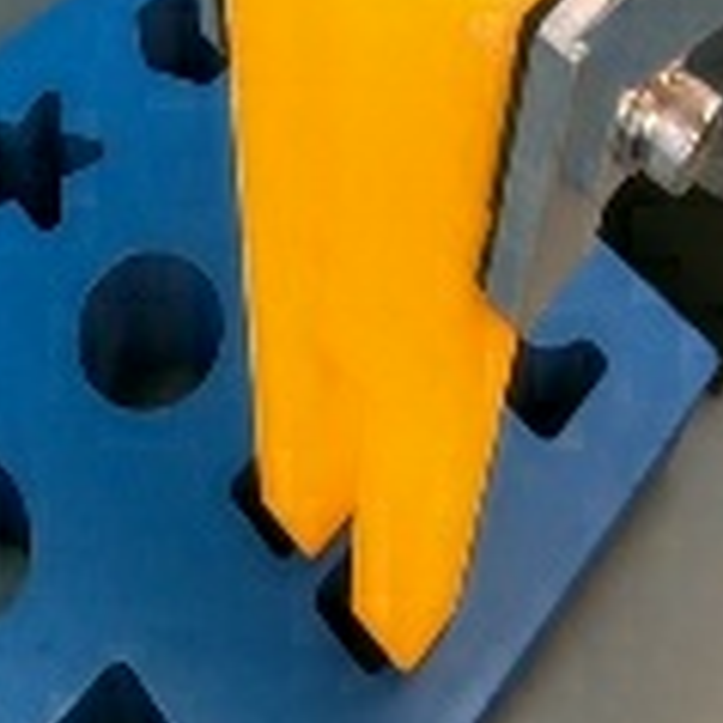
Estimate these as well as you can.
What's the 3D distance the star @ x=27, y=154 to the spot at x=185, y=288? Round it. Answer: That's roughly 7 cm.
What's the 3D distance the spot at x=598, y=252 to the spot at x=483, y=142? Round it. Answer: That's roughly 19 cm.
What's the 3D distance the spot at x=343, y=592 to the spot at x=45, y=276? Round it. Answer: That's roughly 11 cm.
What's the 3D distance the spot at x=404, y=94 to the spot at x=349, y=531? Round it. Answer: That's roughly 14 cm.
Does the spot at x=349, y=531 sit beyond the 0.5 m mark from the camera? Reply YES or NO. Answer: NO
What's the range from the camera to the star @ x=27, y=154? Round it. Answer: Looks like 31 cm.
